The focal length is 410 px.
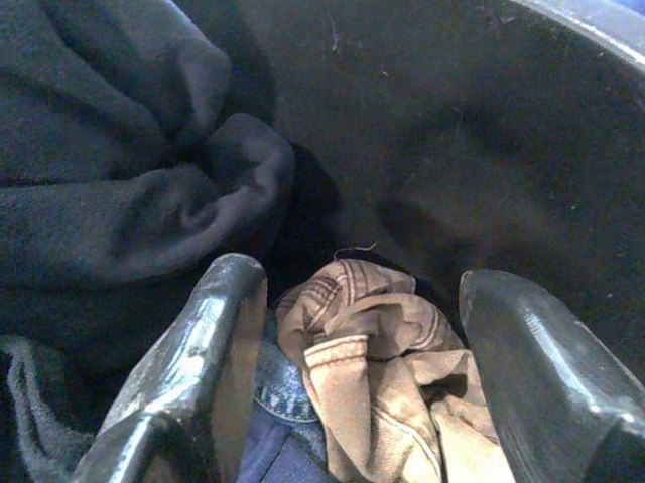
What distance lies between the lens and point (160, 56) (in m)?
0.141

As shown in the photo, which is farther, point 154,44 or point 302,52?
point 302,52

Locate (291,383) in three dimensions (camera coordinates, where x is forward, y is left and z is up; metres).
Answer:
(0.153, 0.013, -0.053)

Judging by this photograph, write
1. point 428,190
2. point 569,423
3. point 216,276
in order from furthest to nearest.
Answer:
point 428,190, point 216,276, point 569,423

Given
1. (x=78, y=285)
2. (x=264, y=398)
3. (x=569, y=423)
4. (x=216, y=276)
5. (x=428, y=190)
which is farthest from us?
(x=428, y=190)

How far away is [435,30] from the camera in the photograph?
140 mm

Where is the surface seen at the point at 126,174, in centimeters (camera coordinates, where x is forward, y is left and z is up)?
(12.9, 6.3, 2.1)

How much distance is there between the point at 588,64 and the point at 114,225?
0.459 feet

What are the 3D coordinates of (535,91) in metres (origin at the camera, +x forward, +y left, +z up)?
(0.130, -0.066, 0.048)

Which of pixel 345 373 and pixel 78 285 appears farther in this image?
pixel 345 373

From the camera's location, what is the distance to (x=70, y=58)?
0.114m

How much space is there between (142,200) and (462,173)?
130mm

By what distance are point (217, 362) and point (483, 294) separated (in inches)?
2.26

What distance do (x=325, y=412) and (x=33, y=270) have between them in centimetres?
10.2

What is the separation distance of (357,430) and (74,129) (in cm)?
13.3

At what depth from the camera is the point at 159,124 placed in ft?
0.467

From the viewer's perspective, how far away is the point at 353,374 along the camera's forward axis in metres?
0.153

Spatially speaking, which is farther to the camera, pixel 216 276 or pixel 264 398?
pixel 264 398

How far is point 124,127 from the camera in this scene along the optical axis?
0.127m

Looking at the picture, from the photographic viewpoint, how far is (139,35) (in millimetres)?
135

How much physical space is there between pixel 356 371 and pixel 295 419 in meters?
0.028

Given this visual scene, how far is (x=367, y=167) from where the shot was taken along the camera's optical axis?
8.68 inches

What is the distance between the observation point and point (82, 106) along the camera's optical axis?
0.117m
